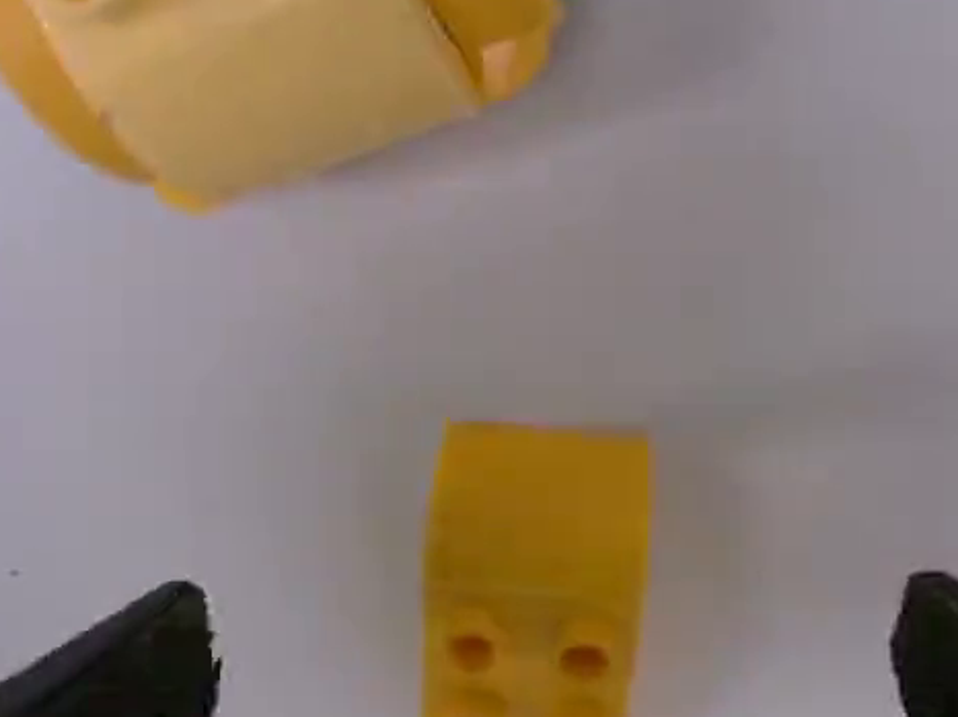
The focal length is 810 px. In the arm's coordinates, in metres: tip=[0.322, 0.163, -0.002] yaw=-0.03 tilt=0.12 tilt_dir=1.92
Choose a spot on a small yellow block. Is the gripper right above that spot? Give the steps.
Small yellow block: pixel (539, 598)
Going straight down, the gripper lands at: (561, 557)
Offset right in the image ~ -0.003 m
Offset up in the image ~ -0.005 m
Image right, in the arm's axes = (cos(yaw), sin(yaw)) = (cos(-0.03), sin(-0.03)) = (1.000, -0.030)
Image up, in the arm's axes = (-sin(yaw), cos(yaw)) = (0.030, 1.000)
Move = offset right * image right + offset up * image up = -0.003 * (1.000, -0.030) + (-0.005) * (0.030, 1.000) = (-0.003, -0.005) m
Goal = tip + move = (0.322, 0.163) + (-0.003, -0.005) = (0.319, 0.158) m
Distance to move = sqrt((-0.003)**2 + (-0.005)**2) = 0.006 m
Lined up (within 0.02 m)? 0.006 < 0.02, so yes
